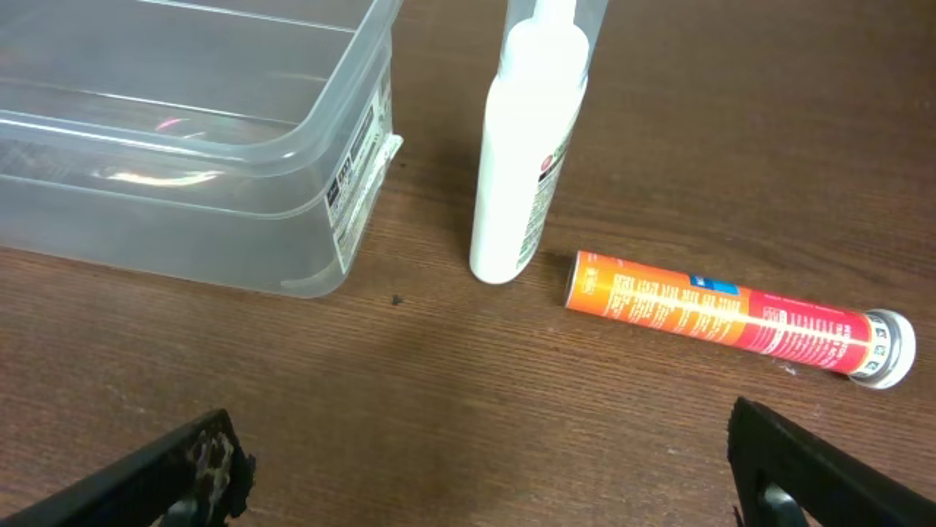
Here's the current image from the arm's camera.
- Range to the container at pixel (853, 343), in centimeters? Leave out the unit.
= 19.1
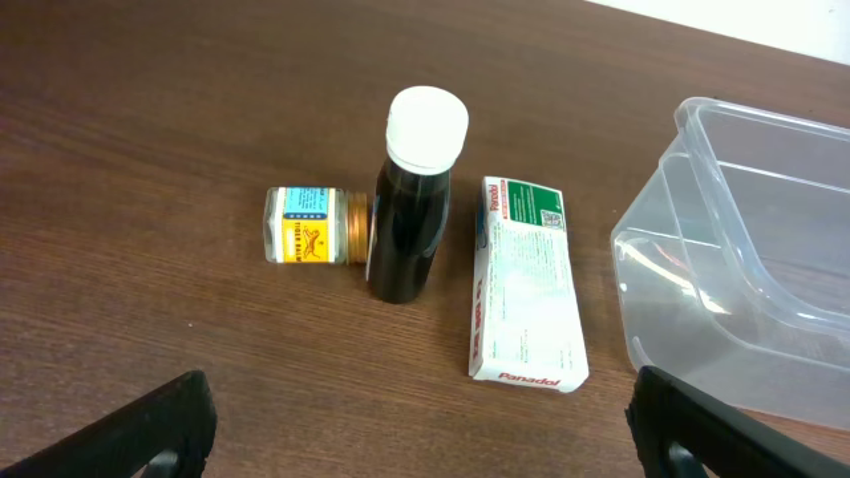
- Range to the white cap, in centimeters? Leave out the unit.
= 16.0
